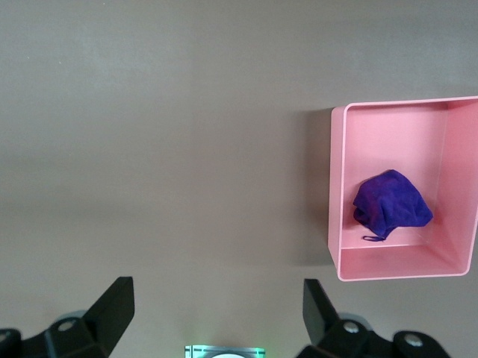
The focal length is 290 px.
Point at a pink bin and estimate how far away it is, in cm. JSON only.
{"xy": [426, 139], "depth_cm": 56.2}
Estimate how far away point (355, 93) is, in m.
0.54
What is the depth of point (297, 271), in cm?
64.3
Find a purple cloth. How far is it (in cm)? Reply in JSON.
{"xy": [389, 203], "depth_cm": 53.0}
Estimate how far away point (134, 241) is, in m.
0.62
